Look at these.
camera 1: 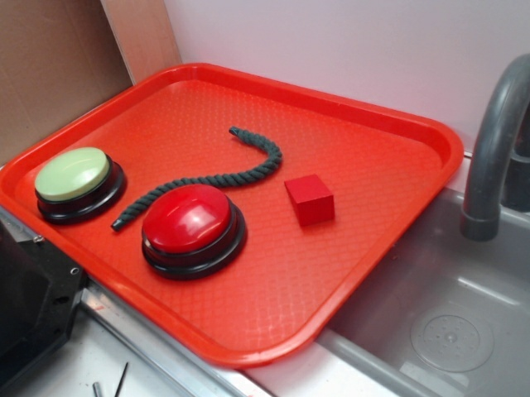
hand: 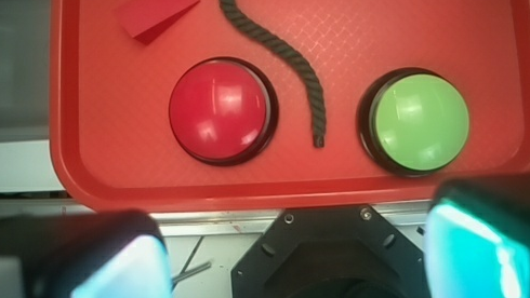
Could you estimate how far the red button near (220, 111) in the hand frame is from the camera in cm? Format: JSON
{"result_cm": 26.4}
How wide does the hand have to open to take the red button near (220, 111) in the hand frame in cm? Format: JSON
{"result_cm": 8.3}
